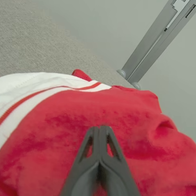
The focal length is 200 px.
Euclidean the spot at (22, 96)–the garment at (27, 153) (centimeters): 3.7
distant one of the garment at (27, 153), the spot at (22, 96): spot at (22, 96)
real distance the spot at (97, 11) to the spot at (98, 49) (centimeters): 11.8
farther of the spot at (97, 11) and the spot at (11, 120): spot at (97, 11)
